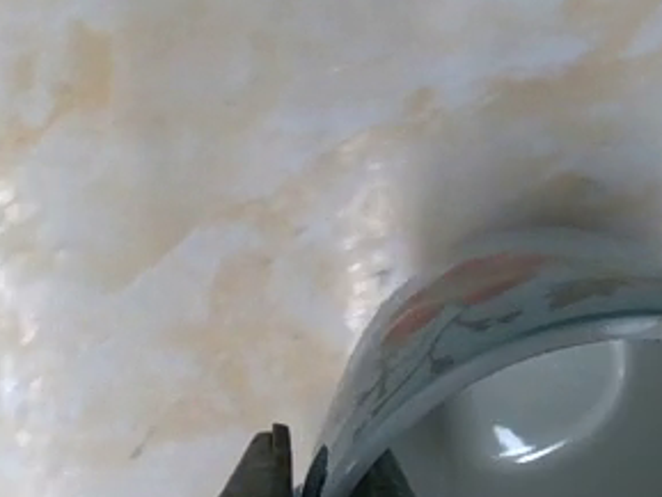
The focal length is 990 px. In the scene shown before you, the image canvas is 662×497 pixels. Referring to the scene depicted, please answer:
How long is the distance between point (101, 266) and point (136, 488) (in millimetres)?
56

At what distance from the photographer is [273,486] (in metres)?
0.116

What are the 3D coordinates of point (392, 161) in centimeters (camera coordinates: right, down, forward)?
(1.4, -1.9, 22.0)

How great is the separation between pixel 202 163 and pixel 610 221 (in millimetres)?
92

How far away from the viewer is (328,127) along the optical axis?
22.2 cm

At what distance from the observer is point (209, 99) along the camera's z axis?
0.227 meters

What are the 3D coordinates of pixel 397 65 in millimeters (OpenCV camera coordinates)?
(15, -39, 217)

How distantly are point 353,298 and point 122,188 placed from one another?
60mm

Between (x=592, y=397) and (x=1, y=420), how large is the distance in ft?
0.483

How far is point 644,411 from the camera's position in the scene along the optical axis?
0.179m

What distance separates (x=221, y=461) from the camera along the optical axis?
23.8 centimetres

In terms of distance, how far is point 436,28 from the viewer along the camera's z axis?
0.704 ft

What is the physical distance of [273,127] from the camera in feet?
0.737

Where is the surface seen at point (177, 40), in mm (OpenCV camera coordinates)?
(-34, -46, 227)

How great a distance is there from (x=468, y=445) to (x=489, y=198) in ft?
0.186

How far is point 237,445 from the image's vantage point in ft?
0.777

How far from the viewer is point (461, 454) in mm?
188
